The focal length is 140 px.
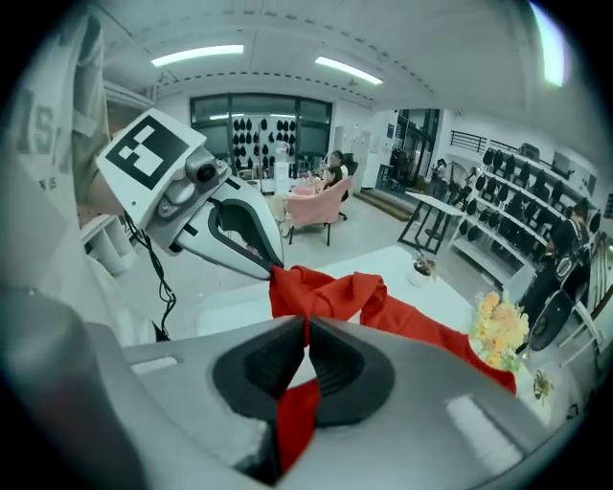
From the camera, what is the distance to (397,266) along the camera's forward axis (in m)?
0.376

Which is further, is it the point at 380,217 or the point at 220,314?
the point at 380,217

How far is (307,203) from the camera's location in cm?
154.4

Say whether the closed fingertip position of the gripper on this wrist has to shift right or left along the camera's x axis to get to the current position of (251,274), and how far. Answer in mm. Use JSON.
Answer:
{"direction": "left", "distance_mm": 47}

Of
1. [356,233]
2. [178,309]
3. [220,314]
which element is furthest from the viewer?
[356,233]

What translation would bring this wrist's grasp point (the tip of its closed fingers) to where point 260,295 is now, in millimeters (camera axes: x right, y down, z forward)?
(-88, 50, 178)

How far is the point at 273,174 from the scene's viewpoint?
11.735ft

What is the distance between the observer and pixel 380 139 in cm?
358.8

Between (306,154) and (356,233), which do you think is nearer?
(356,233)

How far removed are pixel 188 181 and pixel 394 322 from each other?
1.161 ft

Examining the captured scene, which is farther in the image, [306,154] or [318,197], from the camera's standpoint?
[306,154]

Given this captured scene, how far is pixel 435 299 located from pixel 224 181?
47.5 centimetres

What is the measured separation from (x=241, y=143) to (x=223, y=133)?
0.506 m

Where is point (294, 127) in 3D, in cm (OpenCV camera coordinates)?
(-28.5, -304.2, 311.5)

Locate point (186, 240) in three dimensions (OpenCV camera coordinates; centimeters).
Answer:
(-10.9, -0.5, 11.0)

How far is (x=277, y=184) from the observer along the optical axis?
125.42 inches

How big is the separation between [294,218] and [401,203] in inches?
119.21

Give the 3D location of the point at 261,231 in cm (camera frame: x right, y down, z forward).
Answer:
(-4.6, -1.5, 14.9)

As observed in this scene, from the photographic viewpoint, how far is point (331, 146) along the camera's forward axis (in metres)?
3.495

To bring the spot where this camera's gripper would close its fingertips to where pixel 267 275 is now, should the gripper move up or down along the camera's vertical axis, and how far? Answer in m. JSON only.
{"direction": "up", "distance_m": 0.023}

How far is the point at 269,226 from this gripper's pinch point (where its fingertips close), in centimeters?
9.3

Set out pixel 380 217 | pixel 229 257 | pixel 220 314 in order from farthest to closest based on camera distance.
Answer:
pixel 380 217 → pixel 220 314 → pixel 229 257

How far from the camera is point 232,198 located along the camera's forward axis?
0.136m

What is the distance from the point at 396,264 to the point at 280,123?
414.6cm

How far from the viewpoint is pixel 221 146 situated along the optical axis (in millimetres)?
2804

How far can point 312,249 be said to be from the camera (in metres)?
1.836

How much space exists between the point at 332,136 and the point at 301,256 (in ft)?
11.802
